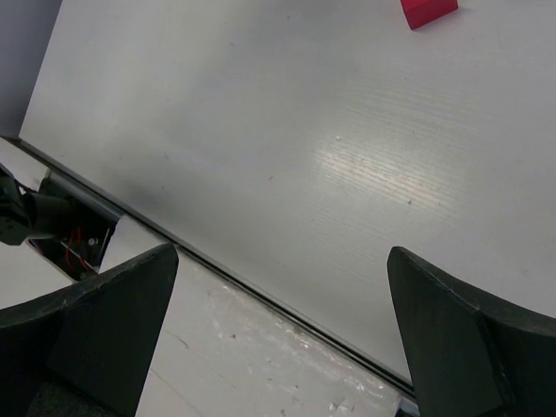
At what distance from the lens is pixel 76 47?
623mm

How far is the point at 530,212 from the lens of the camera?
0.267 metres

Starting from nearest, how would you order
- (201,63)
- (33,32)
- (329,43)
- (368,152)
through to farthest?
(368,152) < (329,43) < (201,63) < (33,32)

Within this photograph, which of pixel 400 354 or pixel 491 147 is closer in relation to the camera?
pixel 491 147

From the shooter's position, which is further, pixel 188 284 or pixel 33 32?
pixel 33 32

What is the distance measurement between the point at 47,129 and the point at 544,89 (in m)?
0.708

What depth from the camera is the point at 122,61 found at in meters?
0.551

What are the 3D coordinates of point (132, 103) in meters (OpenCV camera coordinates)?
(-0.206, -0.150, 0.530)

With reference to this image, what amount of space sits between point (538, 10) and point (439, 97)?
0.094 metres

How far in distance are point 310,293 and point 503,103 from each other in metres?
0.234

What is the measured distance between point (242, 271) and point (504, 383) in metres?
0.347

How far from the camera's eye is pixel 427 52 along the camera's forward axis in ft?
1.047

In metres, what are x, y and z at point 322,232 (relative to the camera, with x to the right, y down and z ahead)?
(0.043, 0.023, 0.356)

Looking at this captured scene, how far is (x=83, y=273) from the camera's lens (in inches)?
21.29

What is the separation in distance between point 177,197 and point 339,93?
0.766 ft

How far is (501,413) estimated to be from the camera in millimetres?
68

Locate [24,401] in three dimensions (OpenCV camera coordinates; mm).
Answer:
(-48, 36, 71)

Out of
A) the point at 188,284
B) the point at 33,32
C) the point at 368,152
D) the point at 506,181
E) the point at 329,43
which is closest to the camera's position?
the point at 506,181

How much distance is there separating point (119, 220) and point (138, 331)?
1.394 ft

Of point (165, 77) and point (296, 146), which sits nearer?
point (296, 146)

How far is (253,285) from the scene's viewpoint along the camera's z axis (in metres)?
0.392

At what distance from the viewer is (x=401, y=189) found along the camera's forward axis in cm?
31.9

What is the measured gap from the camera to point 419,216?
309 millimetres
